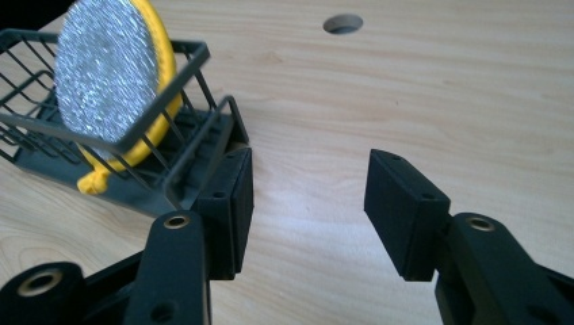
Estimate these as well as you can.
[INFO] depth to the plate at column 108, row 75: 0.189 metres
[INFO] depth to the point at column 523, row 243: 0.185 metres
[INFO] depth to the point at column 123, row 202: 0.237 metres
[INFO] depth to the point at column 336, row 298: 0.184 metres
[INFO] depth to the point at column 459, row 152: 0.230 metres
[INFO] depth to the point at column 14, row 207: 0.275 metres
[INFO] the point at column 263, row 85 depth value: 0.321 metres
